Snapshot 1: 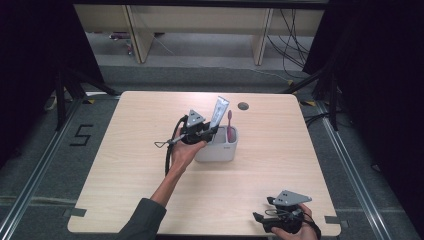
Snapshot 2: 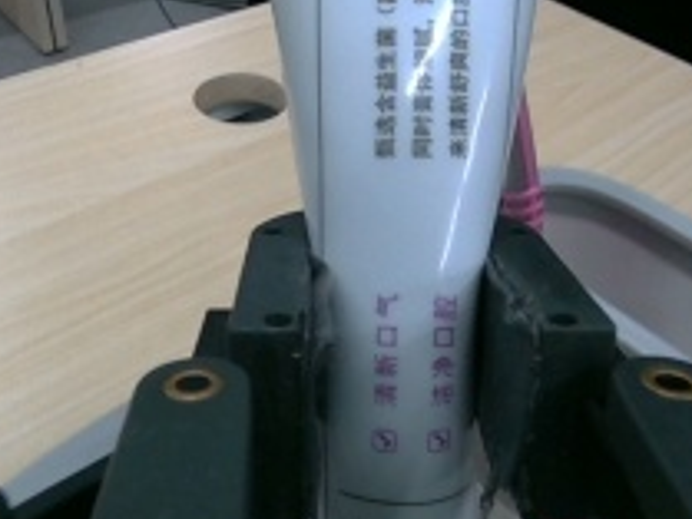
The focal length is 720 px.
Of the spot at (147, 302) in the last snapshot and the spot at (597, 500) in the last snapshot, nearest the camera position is the spot at (597, 500) in the last snapshot.
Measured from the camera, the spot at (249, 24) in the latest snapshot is 0.43 meters away.
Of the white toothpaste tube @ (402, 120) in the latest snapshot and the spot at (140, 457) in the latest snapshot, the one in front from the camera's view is the spot at (140, 457) in the latest snapshot.
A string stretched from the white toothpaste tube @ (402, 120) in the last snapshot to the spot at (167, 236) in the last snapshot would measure 0.23 meters.
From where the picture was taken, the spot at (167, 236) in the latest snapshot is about 0.30 meters away.
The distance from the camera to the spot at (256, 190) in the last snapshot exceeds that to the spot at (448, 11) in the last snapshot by 0.24 meters.
